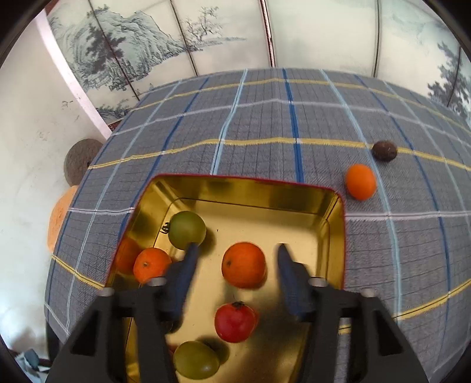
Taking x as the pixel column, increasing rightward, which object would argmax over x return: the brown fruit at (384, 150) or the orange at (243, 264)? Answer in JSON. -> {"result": "the brown fruit"}
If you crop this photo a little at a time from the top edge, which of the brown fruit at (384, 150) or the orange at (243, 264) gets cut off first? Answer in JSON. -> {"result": "the brown fruit"}
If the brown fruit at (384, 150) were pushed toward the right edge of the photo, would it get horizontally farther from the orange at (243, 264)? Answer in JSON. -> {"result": "yes"}
